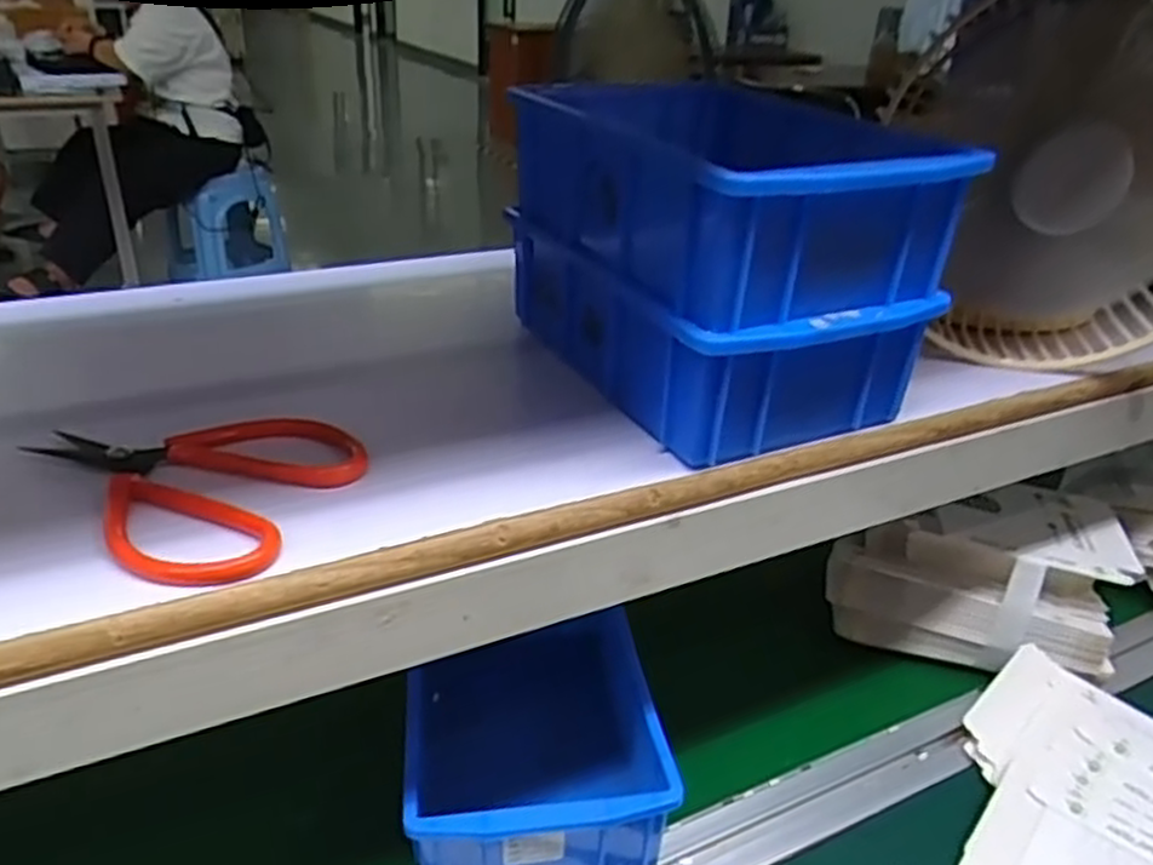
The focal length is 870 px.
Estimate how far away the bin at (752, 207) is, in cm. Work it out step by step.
Edge pixels: (516, 151), (946, 262)
True size parallel to the image plane ≈ 20.3 cm
Size in pixels = √((946 − 516)² + (262 − 151)²) = 444 px
Depth = focal length × true size / size in pixels = 870 × 20.3 / 444 = 39.8 cm
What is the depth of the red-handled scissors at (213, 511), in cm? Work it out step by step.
Edge pixels: (22, 450), (343, 430)
True size parallel to the image plane ≈ 12.1 cm
Size in pixels = √((343 − 22)² + (450 − 430)²) = 322 px
Depth = focal length × true size / size in pixels = 870 × 12.1 / 322 = 32.7 cm
